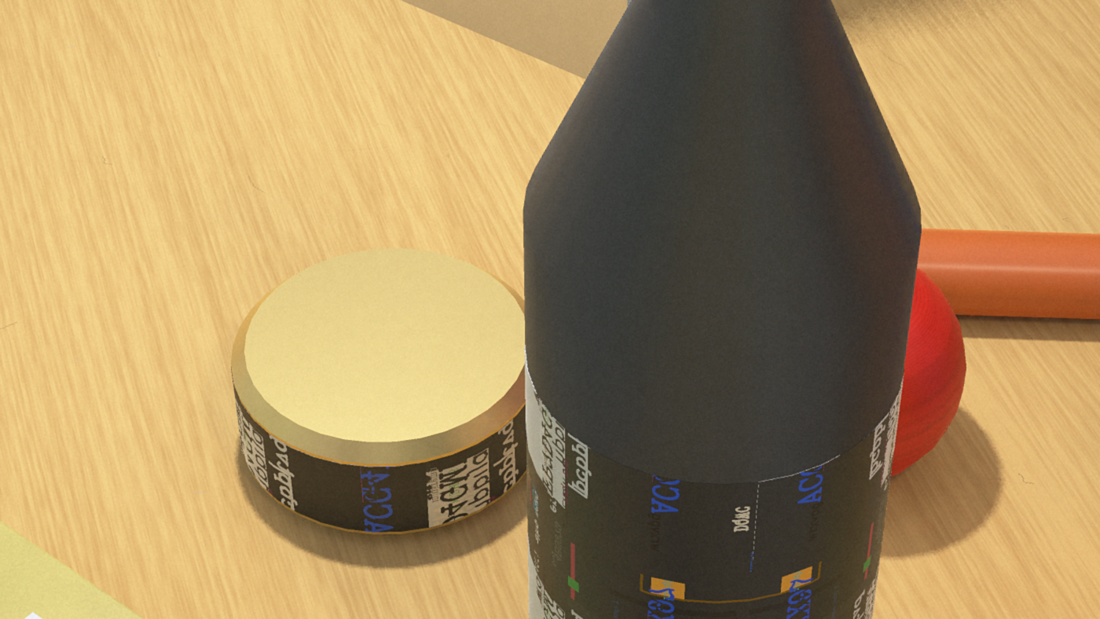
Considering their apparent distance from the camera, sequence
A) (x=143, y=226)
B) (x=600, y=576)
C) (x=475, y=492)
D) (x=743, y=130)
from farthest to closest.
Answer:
(x=143, y=226) > (x=475, y=492) > (x=600, y=576) > (x=743, y=130)

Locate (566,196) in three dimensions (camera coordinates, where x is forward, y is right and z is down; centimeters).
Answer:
(44.7, 0.3, -2.1)

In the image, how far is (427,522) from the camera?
25.52 inches

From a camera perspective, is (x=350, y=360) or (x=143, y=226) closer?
(x=350, y=360)

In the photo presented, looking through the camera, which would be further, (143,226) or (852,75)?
(143,226)

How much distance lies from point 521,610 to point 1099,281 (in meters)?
0.197

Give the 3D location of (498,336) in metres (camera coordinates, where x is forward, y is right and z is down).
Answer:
(0.661, -0.014, 0.007)

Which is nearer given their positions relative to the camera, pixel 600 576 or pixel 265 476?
pixel 600 576

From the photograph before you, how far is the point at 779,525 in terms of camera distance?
472mm

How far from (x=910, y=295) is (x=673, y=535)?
0.214 ft

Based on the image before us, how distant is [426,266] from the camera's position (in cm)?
68.2

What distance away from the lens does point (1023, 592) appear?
0.638m

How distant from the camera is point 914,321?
0.633 meters

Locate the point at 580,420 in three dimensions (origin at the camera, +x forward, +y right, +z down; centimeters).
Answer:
(46.6, 0.6, 2.1)

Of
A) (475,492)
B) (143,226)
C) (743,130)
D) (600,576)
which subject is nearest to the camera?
(743,130)

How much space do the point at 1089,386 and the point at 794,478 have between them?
25.6cm

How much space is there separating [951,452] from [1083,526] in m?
0.043

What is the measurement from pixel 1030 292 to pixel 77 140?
0.305 m

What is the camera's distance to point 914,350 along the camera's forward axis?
630mm

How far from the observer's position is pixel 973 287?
70.1 centimetres

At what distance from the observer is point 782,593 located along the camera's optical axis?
0.486 m

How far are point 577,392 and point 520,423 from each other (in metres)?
0.189

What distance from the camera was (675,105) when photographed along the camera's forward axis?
1.396 ft
